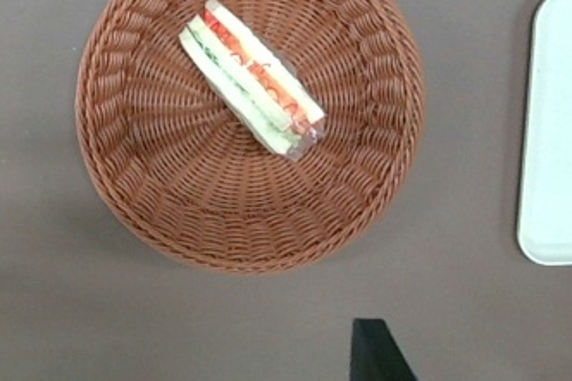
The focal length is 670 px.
The width across the sandwich works out to 5.3 centimeters.
In the depth comparison of the sandwich and the round brown wicker basket, the closer one is the sandwich.
The distance separating the sandwich located at (247,78) and the round brown wicker basket located at (143,174) is roughly 15.2 centimeters.
